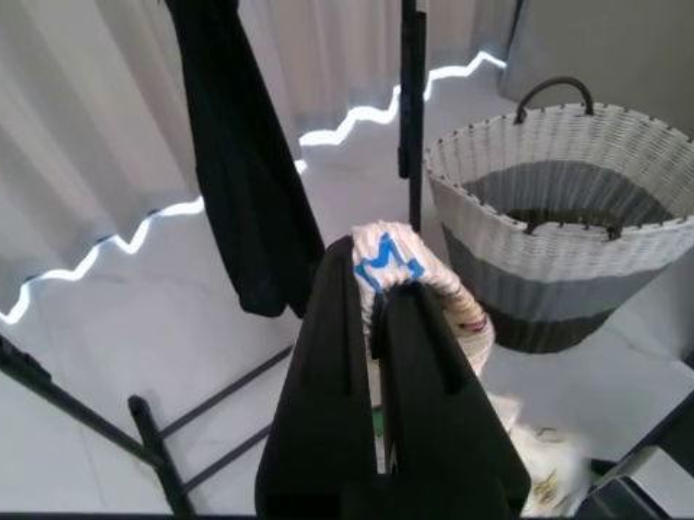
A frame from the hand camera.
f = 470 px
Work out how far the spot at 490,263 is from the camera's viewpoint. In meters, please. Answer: 0.909 m
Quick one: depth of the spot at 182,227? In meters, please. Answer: 1.413 m
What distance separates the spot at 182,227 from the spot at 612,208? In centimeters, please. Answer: 113.8 cm
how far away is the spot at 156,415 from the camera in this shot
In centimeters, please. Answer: 108.9 cm
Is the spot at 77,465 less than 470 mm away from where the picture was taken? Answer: nope
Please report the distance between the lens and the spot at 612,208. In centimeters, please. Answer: 106.8 cm
